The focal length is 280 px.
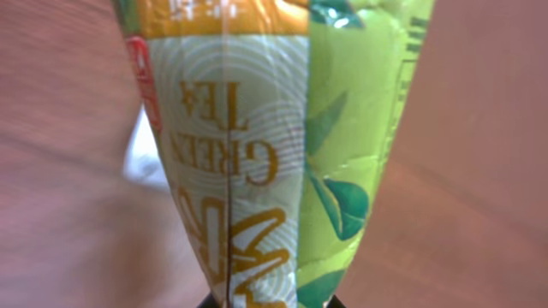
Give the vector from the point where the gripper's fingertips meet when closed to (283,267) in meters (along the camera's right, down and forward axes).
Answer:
(0.003, -0.009, -0.032)

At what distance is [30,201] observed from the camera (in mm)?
205

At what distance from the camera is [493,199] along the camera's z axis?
1.512 feet

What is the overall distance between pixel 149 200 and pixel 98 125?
0.263ft

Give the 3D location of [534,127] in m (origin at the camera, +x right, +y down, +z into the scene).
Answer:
(0.305, -0.030, 0.319)

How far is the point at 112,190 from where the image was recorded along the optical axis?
0.232 meters

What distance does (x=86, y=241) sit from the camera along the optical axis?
0.697 feet

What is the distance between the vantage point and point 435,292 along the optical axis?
1.165ft

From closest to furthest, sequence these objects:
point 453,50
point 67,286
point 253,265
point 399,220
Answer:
1. point 253,265
2. point 67,286
3. point 453,50
4. point 399,220

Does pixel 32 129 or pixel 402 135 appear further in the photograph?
pixel 402 135

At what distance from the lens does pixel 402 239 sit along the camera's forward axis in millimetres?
359

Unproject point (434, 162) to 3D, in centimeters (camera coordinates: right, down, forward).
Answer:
(24.9, 1.5, 42.1)

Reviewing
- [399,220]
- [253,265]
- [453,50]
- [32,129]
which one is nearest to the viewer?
[253,265]

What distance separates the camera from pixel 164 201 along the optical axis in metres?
0.247

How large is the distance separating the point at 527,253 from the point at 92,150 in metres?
0.670

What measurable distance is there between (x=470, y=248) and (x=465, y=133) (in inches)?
7.41

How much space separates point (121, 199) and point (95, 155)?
0.144 ft

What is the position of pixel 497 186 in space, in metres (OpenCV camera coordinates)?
(0.362, 0.055, 0.440)

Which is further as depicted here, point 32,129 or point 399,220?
point 399,220

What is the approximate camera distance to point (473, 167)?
0.413 metres

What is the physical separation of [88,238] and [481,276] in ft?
1.658

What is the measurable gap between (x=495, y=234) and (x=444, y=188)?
0.129m

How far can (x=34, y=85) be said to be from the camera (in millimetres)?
230

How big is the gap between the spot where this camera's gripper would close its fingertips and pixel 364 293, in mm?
267

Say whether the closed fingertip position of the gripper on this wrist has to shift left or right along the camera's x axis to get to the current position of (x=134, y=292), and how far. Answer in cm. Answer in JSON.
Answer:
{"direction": "left", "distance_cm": 10.7}

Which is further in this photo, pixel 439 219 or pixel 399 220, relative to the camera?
pixel 439 219

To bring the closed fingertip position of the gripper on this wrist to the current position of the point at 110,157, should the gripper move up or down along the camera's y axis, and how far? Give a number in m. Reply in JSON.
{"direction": "up", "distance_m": 0.030}
